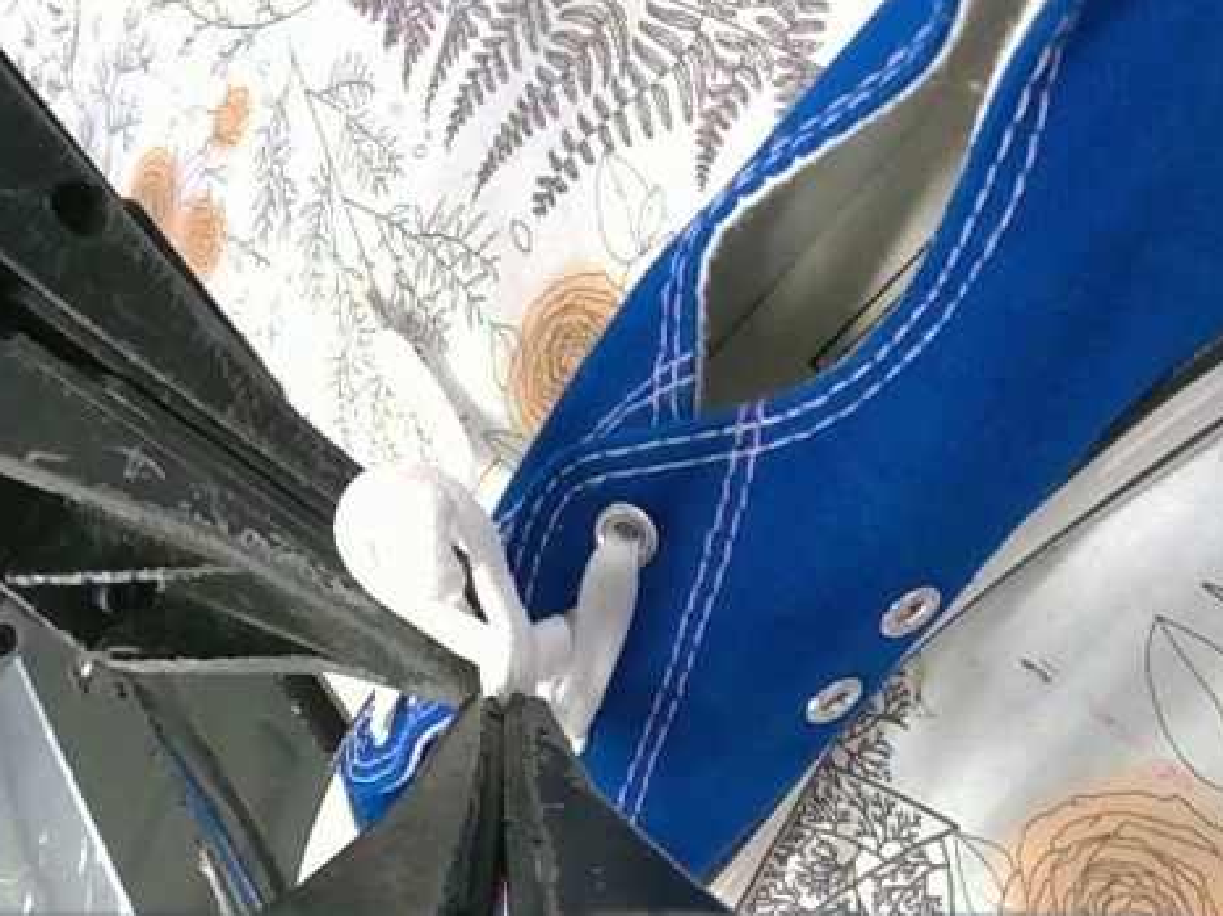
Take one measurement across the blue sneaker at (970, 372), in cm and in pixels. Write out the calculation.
Physical span ≈ 6.6 cm
Edge pixels: (762, 147), (1095, 507)
Apparent span = √((1095 - 762)² + (507 - 147)²) = 490 px
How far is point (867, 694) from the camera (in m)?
0.160
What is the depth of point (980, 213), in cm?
11.5
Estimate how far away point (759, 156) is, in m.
0.143
